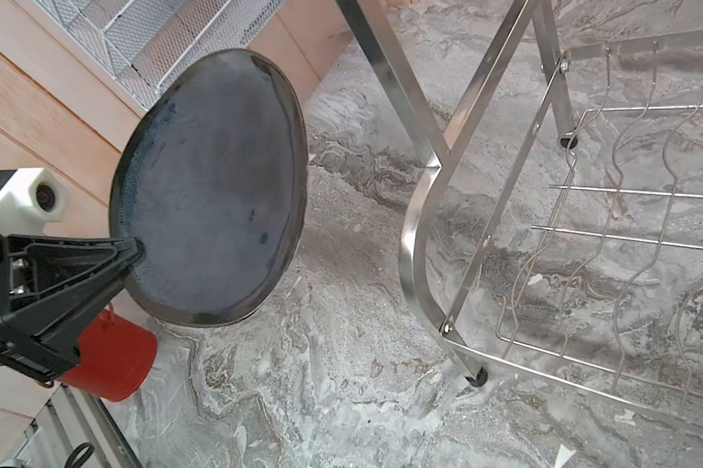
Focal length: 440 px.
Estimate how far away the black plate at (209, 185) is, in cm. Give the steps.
Actual size ≈ 18.2 cm
Edges: (201, 325), (216, 53)
Apparent size = √((216 - 201)² + (325 - 53)²) = 272 px
Depth = focal length · actual size / apparent size = 440 · 18.2 / 272 = 29.4 cm
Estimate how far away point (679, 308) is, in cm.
29.9
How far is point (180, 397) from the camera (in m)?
0.490
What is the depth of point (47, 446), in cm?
56.3
